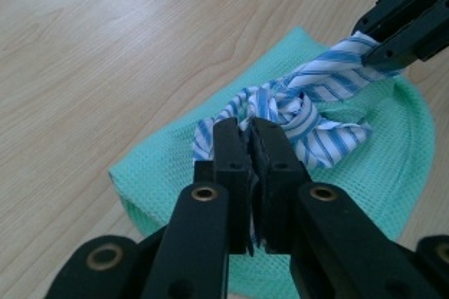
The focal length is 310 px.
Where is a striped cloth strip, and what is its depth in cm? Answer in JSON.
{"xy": [308, 101], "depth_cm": 12.9}
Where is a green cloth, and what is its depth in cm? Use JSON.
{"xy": [373, 170], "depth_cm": 17.9}
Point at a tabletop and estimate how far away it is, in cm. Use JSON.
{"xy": [51, 62], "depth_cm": 24.3}
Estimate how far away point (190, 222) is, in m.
0.063
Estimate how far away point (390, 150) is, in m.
0.185
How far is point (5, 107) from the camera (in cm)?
22.2
